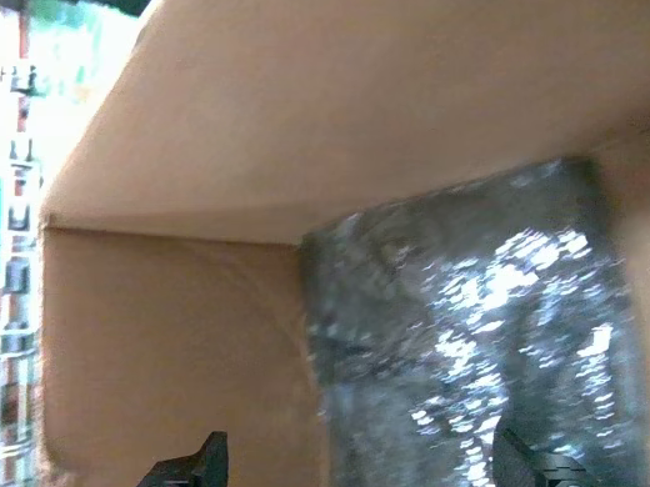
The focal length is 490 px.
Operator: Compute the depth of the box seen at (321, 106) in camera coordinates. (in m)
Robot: 0.138
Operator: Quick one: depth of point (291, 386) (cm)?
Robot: 26.9
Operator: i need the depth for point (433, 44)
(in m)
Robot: 0.114
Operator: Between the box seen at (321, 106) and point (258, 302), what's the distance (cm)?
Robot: 15.2
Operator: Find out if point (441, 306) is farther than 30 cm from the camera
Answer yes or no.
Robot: No
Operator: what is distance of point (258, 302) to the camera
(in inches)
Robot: 10.5
